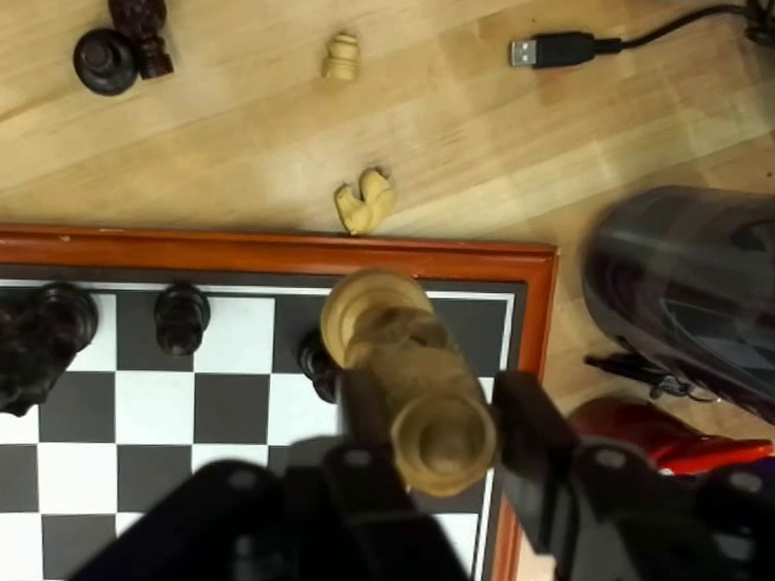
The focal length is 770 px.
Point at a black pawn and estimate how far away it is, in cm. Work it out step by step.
Position in the image: (101, 58)
Edges: (75, 70), (133, 55)
Span in pixels = sqrt((133 - 75)^2 + (70 - 55)^2) = 60 px
Actual span: about 2.8 cm
Depth = focal length * actual span / span in pixels = 770 * 2.8 / 60 = 35.9 cm
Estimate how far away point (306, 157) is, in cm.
39.7
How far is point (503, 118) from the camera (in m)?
0.402
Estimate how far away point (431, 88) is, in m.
0.395
